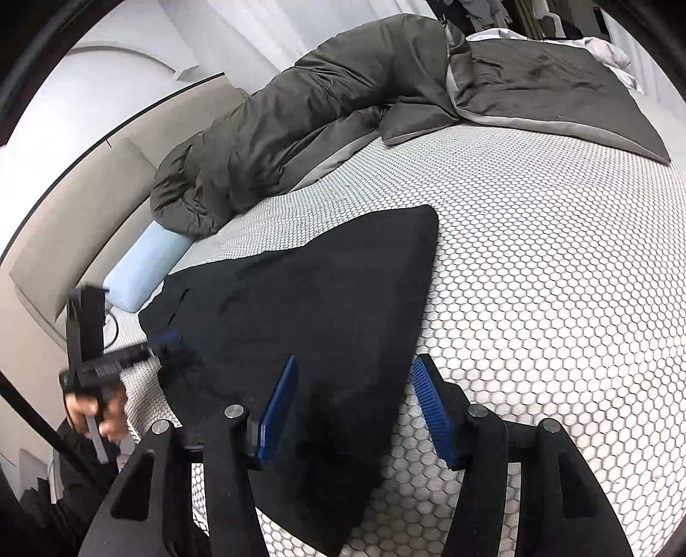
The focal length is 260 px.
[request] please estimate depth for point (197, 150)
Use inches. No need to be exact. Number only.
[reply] 25
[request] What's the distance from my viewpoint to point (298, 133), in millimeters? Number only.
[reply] 593
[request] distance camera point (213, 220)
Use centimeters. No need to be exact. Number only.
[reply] 73
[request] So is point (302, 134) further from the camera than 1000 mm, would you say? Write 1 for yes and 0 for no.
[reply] 0
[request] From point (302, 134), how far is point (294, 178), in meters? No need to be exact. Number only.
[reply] 0.13
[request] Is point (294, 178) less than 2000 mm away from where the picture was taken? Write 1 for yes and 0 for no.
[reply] 1
